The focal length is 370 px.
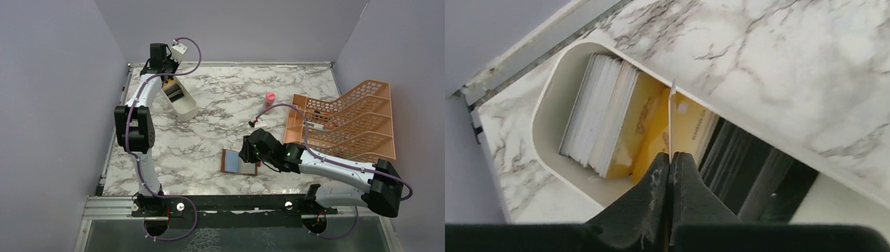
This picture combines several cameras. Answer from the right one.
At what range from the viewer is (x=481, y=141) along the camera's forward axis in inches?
17.31

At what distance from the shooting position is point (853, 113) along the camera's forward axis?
26.0cm

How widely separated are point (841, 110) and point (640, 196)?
0.711 ft

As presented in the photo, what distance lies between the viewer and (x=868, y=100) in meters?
0.256

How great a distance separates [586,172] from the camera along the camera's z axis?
28.3 cm

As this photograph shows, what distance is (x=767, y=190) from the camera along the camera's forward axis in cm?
26.6

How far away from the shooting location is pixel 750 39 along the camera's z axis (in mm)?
293

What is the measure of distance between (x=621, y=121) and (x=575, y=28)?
5.90 inches

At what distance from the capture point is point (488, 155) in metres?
0.432

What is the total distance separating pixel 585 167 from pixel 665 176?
181mm

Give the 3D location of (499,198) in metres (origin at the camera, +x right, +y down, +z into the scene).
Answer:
(-0.188, 0.082, 0.426)

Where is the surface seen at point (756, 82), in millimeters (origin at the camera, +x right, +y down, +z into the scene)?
(71, -35, 291)

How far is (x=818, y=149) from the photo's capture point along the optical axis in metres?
0.270

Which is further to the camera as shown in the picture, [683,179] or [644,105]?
[644,105]

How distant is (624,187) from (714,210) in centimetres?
20.4

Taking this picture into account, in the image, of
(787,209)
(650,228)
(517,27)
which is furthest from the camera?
(517,27)

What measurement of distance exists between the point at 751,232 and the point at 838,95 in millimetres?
262

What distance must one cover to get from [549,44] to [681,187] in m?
0.329

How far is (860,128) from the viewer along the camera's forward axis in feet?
0.846

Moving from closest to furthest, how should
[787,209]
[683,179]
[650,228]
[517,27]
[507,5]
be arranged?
[650,228], [683,179], [787,209], [507,5], [517,27]

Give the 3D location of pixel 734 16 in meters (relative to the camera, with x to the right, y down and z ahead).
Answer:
(0.055, -0.091, 0.299)

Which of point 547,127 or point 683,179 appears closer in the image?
point 683,179
